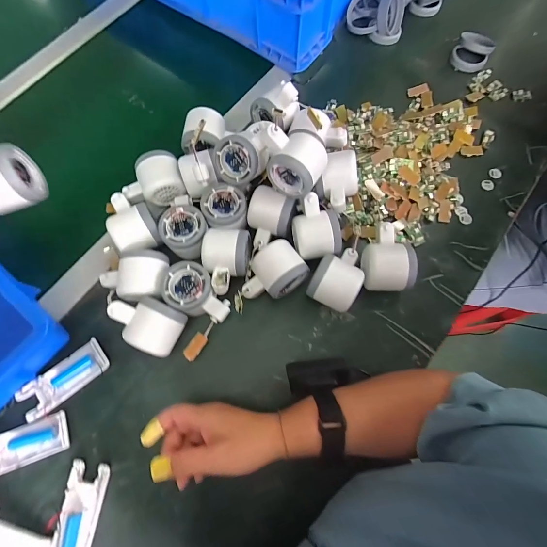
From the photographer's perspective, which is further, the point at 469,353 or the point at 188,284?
the point at 469,353

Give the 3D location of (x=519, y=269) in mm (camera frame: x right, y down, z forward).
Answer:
(460, -7, 569)

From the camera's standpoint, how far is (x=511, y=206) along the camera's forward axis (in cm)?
43.4

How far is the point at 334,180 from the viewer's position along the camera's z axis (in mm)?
392

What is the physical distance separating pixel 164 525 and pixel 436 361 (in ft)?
4.33

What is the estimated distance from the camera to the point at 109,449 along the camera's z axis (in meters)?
0.35

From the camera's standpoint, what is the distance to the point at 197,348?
36.9cm

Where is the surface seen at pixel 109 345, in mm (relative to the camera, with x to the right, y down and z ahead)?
(-207, 91, 385)

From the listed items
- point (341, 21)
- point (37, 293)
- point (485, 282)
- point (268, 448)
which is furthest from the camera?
point (485, 282)

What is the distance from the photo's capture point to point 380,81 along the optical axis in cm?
51.0

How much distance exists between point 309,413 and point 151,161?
361mm

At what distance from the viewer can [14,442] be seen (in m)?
0.35

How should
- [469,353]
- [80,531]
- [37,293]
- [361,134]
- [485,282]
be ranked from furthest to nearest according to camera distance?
[469,353]
[485,282]
[361,134]
[37,293]
[80,531]

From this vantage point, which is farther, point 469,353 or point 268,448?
point 469,353

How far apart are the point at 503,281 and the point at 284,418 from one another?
0.50 metres

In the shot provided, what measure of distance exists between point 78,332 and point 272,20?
0.52 m

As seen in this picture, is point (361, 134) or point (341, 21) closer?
point (361, 134)

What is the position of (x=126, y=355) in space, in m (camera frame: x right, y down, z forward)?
(-0.185, 0.104, 0.384)

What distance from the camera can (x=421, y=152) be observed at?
444 millimetres

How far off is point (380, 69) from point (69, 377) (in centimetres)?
66.0

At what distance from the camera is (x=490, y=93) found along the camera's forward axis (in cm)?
47.9

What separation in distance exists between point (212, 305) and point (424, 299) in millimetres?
276

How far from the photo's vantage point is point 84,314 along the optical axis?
0.41m
